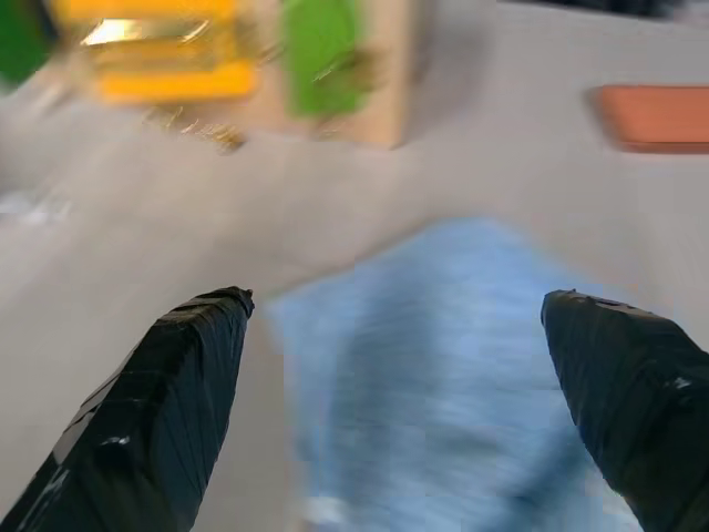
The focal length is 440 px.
Tell which is farther away: the surface at [326, 389] or the surface at [176, 411].
surface at [326, 389]
Judge whether the surface at [573, 344] lies more than 16 centimetres away from the camera. Return a boolean.
false
Give me the range from the camera to the surface at [181, 16]. Answer in centimeters. Just the number.
25.3
Depth of the surface at [223, 126] from the viewer, in centimeters? Just the number.
31.7
Estimate, in the real 3D scene, the distance from the surface at [317, 298] to the surface at [176, 411]. Answer in centimeters. Just the number.
15.2
Along the viewing direction, how far away is the surface at [317, 298], in centimeters? Just the number.
21.7
Please tell me the depth of the surface at [421, 457] as seen from the camera. Answer in centimeters. Just the number.
16.5
